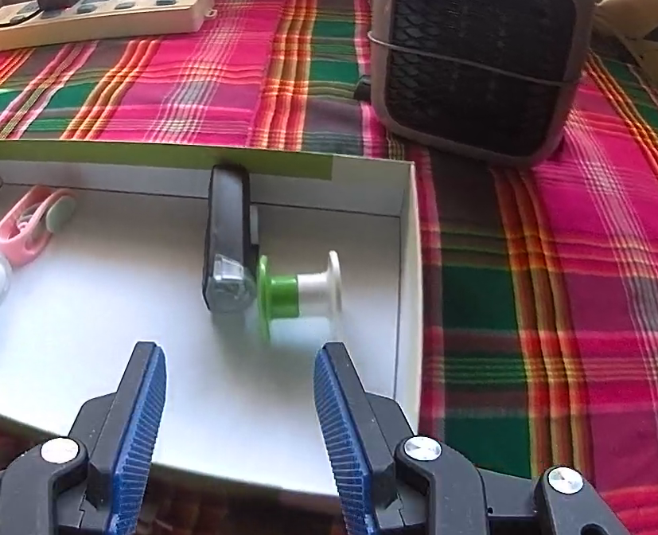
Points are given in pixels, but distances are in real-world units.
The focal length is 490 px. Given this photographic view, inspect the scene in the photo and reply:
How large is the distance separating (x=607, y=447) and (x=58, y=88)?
41.6 centimetres

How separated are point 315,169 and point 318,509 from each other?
14.5 centimetres

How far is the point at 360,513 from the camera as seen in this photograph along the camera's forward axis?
3.00 inches

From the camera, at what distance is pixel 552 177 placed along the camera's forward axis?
0.900 feet

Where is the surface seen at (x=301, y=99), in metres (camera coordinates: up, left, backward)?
(0.109, 0.016, -0.307)

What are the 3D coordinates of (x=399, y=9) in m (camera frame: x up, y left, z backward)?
(0.127, -0.040, -0.220)

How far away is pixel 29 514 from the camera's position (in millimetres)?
56

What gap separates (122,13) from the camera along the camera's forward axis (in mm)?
358

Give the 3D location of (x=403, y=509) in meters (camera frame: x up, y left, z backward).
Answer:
(-0.040, -0.014, -0.075)

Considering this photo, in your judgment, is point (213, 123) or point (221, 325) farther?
point (213, 123)

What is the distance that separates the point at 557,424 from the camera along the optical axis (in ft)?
0.59

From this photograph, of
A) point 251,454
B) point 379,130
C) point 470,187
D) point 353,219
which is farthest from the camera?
point 379,130

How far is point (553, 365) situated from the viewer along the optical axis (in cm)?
19.6

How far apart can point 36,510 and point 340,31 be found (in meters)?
0.41

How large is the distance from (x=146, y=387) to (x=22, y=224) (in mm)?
164

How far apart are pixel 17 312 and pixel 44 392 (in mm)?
48

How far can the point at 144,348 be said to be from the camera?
0.361 feet

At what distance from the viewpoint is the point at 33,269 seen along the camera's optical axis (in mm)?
210

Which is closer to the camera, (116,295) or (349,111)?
(116,295)

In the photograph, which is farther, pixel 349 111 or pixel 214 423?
pixel 349 111

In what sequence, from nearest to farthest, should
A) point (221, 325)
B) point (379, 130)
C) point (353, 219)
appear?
point (221, 325) → point (353, 219) → point (379, 130)

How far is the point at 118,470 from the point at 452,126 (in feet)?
0.78

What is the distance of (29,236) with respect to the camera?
21.0cm
